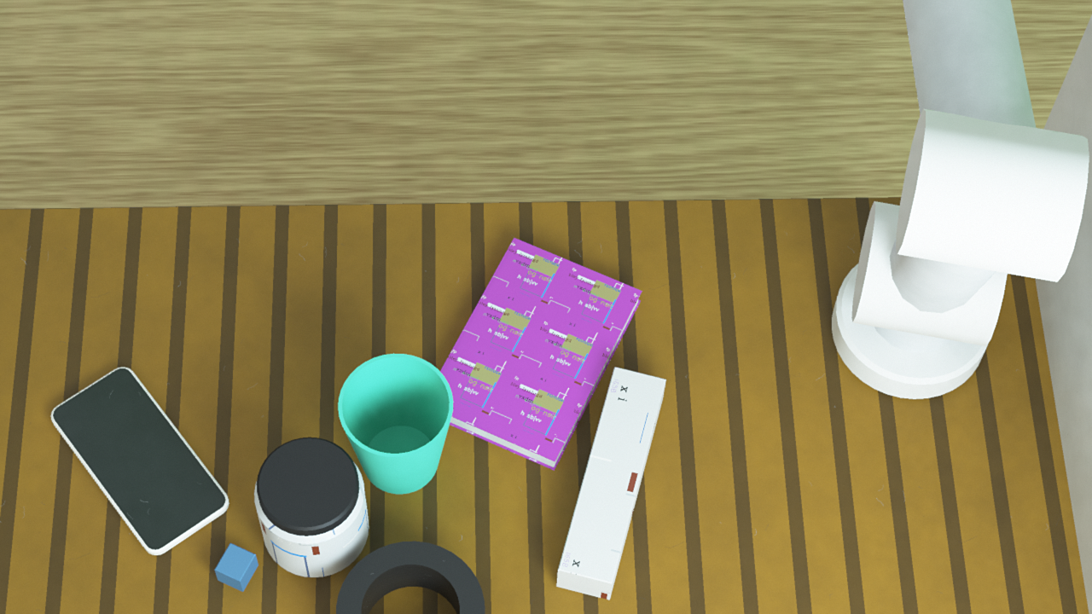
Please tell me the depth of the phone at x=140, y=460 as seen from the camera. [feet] 5.6 ft
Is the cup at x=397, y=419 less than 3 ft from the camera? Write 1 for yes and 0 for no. 0
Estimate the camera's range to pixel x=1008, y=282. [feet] 6.0 ft
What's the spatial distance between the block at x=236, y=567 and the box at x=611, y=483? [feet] 1.0 ft
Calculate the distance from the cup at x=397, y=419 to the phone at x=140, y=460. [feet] 0.7 ft
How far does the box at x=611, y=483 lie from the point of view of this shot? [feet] 5.5 ft
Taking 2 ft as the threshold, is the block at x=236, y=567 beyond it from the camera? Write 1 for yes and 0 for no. 1
